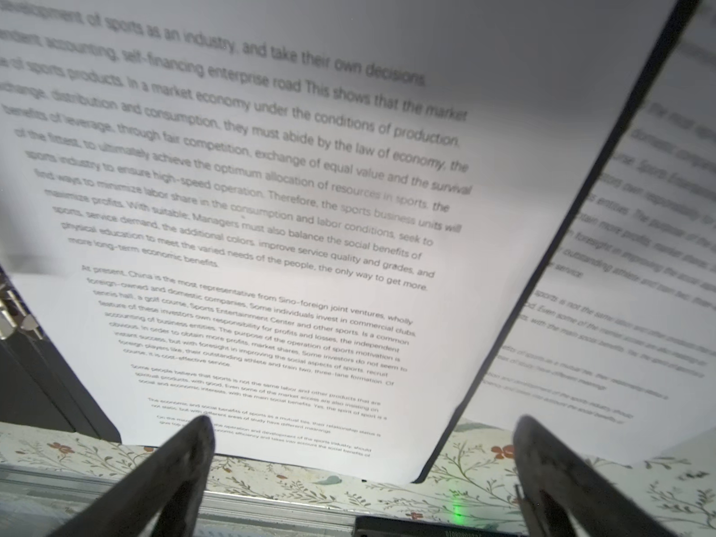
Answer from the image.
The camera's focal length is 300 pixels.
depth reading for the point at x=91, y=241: 122 millimeters.
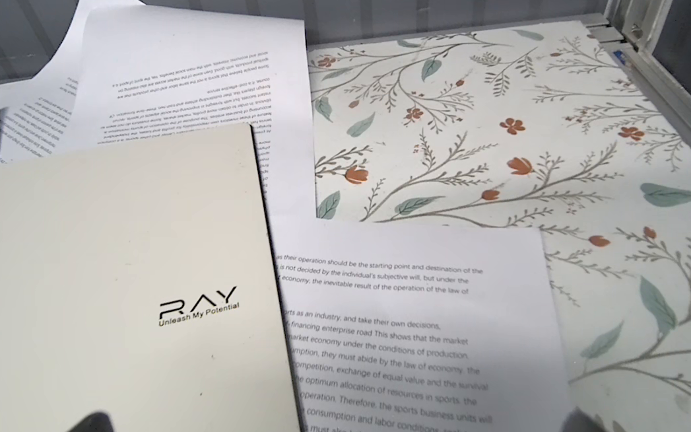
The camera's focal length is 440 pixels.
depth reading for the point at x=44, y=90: 408 millimeters.
